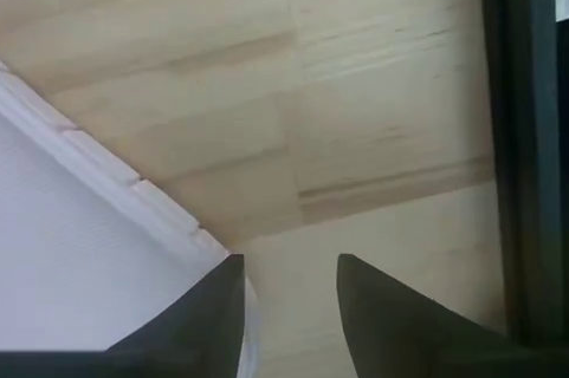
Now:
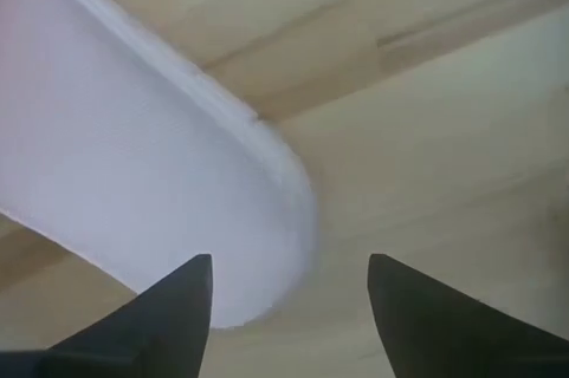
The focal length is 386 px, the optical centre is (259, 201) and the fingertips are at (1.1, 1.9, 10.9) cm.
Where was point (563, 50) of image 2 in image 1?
[449, 223]
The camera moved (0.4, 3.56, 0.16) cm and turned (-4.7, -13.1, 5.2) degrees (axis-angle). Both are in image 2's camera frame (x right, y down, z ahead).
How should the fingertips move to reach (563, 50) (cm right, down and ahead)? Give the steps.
Match in image 1: (449, 223)
Lens distortion: small
Without the rotation = (449, 223) rotated by (4.7, 13.1, -5.2) degrees = (575, 168)
Shift in y = 168 − 50 = 118 px
Pixels from centre = 168 − 201 = -33 px
Depth = (focal length × move down − pixels from centre × move ahead) ÷ shift = (386 × 3.56 − (-33) × 0.16) ÷ 118 = (1374.16 − (-5.28)) ÷ 118 = 1379.44 ÷ 118 = 11.7 cm
Right of the camera ≈ 9.4 cm
Down from the camera ≈ -4.7 cm
Offset = (right, down, depth) − fingertips = (9.4, -4.7, 11.7) − (1.1, 1.9, 10.9) = (8.3, -6.6, 0.8) cm
Would the fingertips close on that exact spot? no
